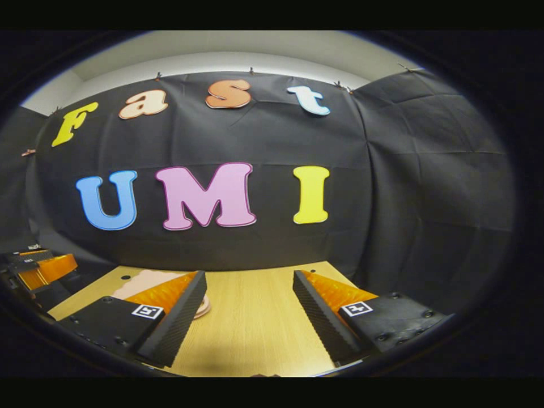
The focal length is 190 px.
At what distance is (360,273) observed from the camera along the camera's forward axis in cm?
91.8

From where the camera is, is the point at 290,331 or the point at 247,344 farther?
the point at 290,331

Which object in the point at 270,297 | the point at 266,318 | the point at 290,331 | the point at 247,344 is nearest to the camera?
the point at 247,344

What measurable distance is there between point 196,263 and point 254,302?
316 millimetres

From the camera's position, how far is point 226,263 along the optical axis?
0.719m

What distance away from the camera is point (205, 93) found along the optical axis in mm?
631

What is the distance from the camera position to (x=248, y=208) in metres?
0.701

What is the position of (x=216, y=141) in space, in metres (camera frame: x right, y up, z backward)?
(-0.210, 0.281, -0.649)

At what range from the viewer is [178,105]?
59.4cm

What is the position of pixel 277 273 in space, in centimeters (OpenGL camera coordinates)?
(3.6, -36.1, -77.5)

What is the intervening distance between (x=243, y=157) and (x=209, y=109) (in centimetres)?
29.4

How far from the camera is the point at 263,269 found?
0.810 metres

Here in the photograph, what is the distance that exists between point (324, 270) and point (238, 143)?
2.457ft

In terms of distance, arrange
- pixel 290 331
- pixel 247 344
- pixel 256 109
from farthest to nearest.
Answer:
pixel 256 109
pixel 290 331
pixel 247 344

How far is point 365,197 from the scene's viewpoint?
878 mm

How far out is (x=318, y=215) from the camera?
31.27 inches

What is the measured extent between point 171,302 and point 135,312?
29 mm

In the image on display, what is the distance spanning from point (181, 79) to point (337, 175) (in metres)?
0.940

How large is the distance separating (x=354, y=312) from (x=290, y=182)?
0.695 m

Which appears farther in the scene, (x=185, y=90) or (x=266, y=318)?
(x=185, y=90)

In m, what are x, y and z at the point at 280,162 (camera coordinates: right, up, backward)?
(0.037, 0.192, -0.727)

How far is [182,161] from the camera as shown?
618mm
